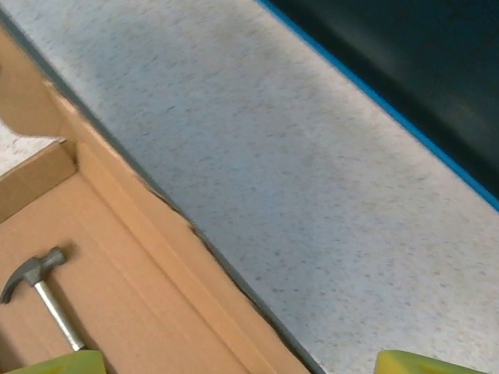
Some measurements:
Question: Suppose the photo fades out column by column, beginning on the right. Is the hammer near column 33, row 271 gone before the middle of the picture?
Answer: no

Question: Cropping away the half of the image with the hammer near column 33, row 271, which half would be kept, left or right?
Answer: right

